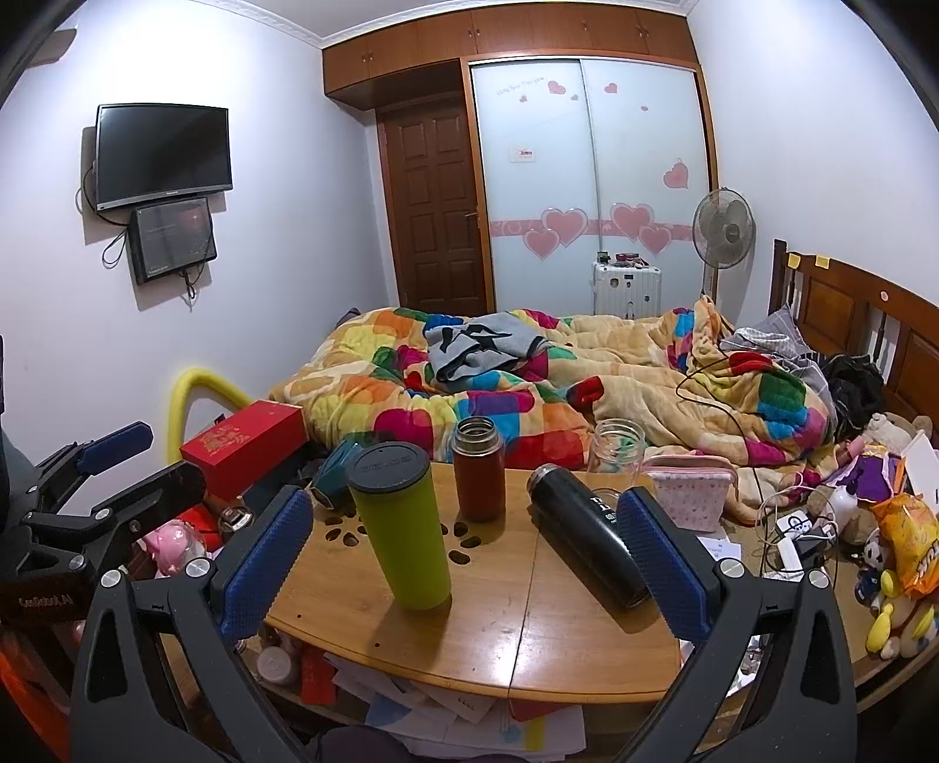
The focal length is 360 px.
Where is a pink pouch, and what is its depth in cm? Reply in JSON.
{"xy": [686, 491], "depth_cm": 53.2}
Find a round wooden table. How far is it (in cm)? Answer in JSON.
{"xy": [527, 640], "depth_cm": 28.1}
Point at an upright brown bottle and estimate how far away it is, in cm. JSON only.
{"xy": [477, 470], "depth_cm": 40.2}
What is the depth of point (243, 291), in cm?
150.9
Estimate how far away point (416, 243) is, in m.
2.93
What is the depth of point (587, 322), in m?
1.29
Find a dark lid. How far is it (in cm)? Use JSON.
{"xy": [389, 468], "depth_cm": 26.3}
